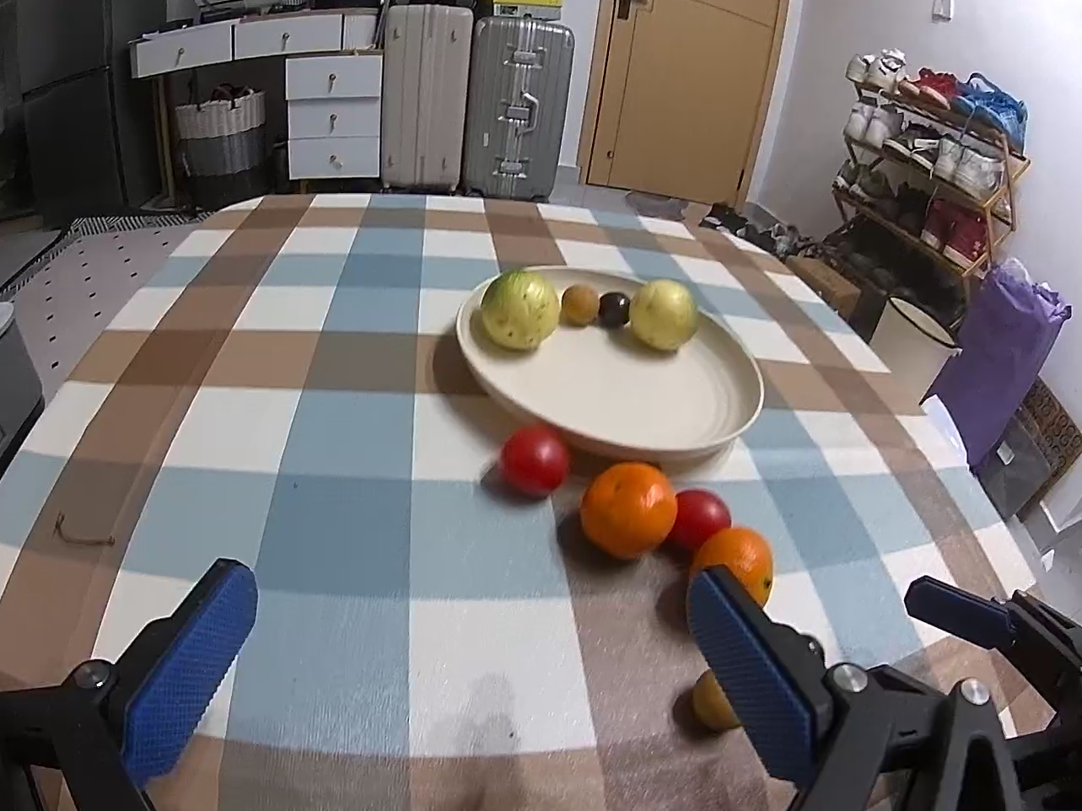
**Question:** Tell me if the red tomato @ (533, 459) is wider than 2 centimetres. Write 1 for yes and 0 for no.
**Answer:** 1

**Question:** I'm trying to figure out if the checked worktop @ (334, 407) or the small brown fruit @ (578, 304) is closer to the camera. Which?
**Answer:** the checked worktop

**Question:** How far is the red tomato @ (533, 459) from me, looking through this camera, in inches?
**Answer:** about 9.0 inches

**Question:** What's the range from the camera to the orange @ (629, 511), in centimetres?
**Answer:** about 19.9 centimetres

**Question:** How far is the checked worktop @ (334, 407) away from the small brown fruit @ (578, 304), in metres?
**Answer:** about 0.181 metres

